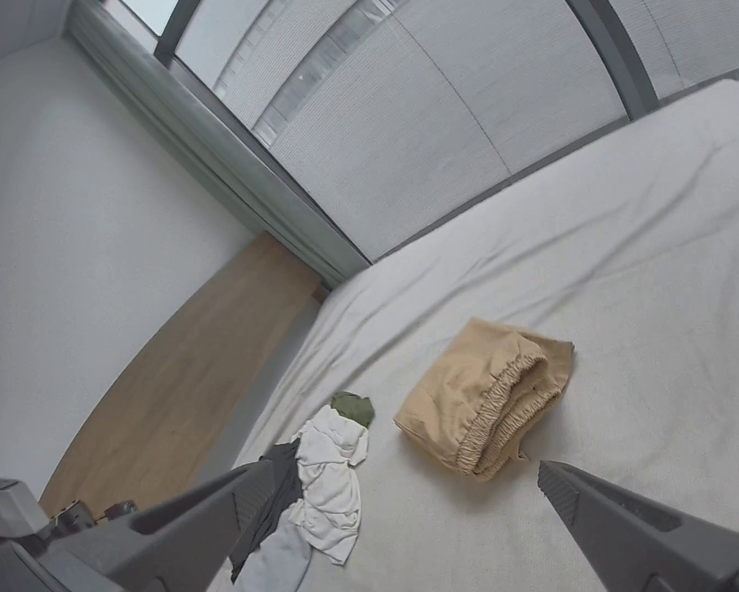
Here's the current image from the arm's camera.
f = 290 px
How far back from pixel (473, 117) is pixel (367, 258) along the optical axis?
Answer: roughly 0.516 metres
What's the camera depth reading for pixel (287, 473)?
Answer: roughly 0.552 metres
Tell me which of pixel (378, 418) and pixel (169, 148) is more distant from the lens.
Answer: pixel (169, 148)
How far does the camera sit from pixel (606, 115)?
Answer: roughly 0.748 metres
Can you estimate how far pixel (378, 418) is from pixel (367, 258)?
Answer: roughly 1.026 metres
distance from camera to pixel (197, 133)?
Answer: roughly 1.137 metres
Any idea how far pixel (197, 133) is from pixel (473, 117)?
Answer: roughly 1.187 metres
